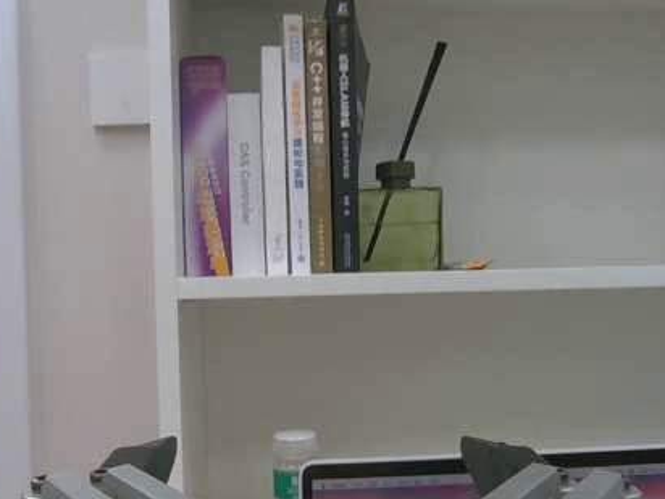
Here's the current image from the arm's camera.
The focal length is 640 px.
Report the depth value at pixel [36, 62]. Reply in plain English.
Roughly 29.9 inches.
Report the depth value at pixel [509, 343]. Reply in plain English.
Roughly 31.3 inches.
Report the depth value at pixel [307, 381]. Reply in plain English.
Roughly 30.0 inches.
Report the depth value at pixel [49, 218]. Reply in plain English.
Roughly 29.5 inches.
Report the depth value at pixel [496, 428]. Reply in plain English.
Roughly 30.9 inches.
Report the depth value at pixel [438, 280]. Reply in plain English.
Roughly 21.2 inches.
